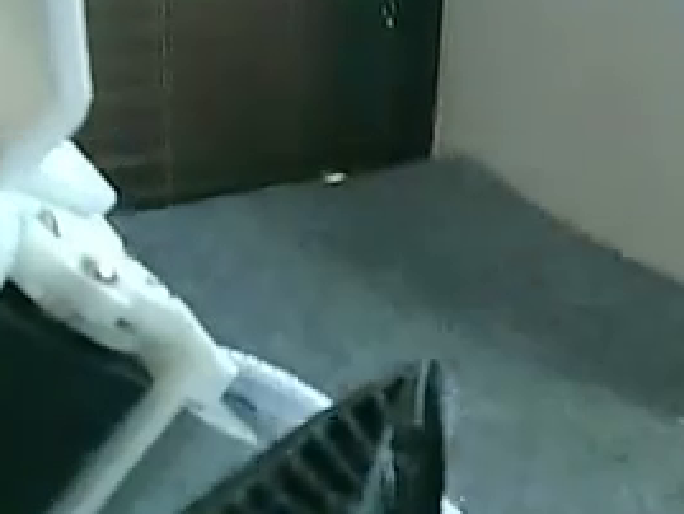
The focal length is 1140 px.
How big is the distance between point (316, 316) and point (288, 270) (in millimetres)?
58

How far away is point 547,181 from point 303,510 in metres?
0.652

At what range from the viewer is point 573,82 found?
27.48 inches

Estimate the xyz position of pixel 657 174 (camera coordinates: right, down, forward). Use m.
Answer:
(0.184, -0.048, 0.654)

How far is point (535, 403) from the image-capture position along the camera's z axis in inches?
21.59

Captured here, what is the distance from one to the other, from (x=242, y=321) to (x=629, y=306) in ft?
0.702

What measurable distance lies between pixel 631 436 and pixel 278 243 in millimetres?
276

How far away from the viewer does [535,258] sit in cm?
69.9

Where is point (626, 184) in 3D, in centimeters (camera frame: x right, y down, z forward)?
(17.1, -4.3, 67.7)

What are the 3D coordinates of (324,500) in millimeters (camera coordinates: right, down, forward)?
(-1, 22, 107)

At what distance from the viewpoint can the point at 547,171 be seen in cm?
73.8

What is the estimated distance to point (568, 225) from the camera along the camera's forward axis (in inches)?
28.87

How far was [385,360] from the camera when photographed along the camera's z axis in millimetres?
588

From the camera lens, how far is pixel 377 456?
11.5 cm

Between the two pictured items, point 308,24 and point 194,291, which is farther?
point 308,24

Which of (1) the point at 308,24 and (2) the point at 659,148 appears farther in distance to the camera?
(1) the point at 308,24

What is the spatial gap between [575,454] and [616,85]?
252mm

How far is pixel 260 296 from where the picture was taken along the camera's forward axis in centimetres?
65.1

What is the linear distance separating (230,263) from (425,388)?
1.869 ft

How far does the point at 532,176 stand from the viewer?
753mm
